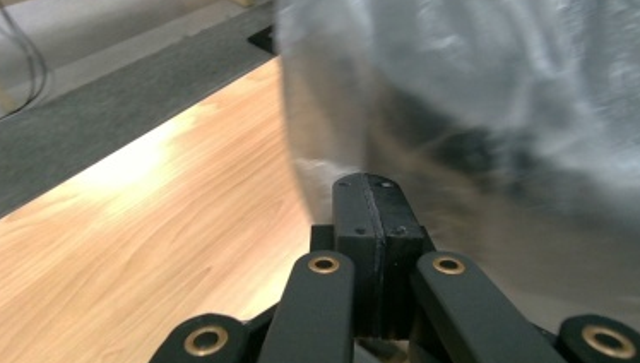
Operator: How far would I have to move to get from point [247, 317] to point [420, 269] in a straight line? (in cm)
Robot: About 27.7 cm
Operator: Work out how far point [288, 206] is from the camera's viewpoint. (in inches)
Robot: About 15.4 in
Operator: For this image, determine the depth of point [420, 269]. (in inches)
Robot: About 2.8 in
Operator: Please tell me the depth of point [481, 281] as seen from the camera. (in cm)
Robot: About 6.7 cm
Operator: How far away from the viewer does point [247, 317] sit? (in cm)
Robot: About 31.8 cm
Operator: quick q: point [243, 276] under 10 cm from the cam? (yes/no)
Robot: No
